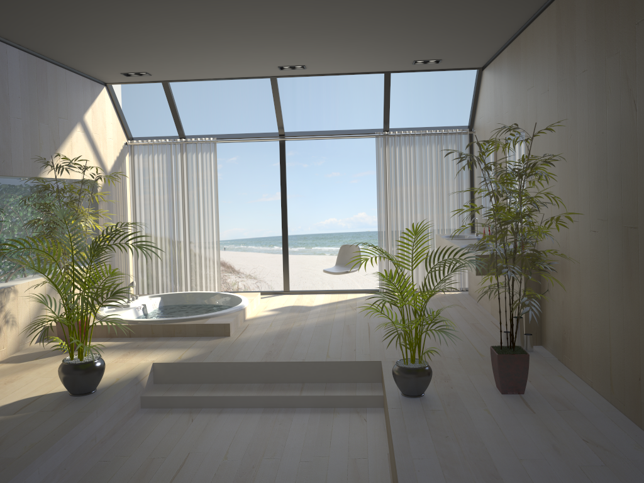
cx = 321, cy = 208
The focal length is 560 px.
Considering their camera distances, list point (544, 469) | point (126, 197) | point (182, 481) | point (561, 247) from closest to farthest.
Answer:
point (544, 469)
point (182, 481)
point (561, 247)
point (126, 197)

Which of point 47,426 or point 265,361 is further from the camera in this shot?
point 265,361

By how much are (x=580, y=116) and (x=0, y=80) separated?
4.67 m

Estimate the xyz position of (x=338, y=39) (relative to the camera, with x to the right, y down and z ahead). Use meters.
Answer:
(0.15, -1.57, 5.19)

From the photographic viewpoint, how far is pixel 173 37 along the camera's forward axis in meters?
4.96

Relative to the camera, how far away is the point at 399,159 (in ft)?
23.6

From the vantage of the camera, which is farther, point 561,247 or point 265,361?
point 265,361

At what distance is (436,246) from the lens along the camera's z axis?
7.06m

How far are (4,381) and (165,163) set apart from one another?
378cm

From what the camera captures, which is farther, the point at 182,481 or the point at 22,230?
the point at 22,230

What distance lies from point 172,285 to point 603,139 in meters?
5.64

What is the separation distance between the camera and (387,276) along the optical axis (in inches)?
135

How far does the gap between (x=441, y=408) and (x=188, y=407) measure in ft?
6.33

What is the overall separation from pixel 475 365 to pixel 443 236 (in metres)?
2.54

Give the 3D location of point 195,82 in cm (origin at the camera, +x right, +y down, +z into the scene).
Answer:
(-384, -380, 1686)

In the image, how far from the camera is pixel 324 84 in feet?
57.6

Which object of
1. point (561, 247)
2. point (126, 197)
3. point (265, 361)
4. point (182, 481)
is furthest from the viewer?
point (126, 197)

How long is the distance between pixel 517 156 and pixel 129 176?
488cm

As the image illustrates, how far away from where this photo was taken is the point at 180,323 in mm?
5308

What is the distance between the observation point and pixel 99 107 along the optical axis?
666 centimetres

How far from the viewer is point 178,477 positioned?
3158mm

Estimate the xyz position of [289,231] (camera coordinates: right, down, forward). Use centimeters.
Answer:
(-103, 73, 1764)

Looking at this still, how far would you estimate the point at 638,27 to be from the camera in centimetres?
295
